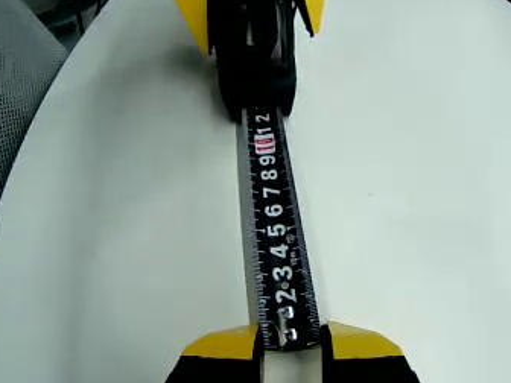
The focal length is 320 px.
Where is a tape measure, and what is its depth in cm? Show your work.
Pixel: (279, 266)
Opposite edges: (245, 234), (300, 224)
Span in the image = √((300 − 245)² + (234 − 224)²) = 56 px
Physical span ≈ 2.5 cm
Distance = focal length × physical span / span in the image = 320 × 2.5 / 56 = 14.3 cm
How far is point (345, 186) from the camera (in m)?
0.166
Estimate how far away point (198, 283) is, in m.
0.137
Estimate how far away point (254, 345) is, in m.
0.085
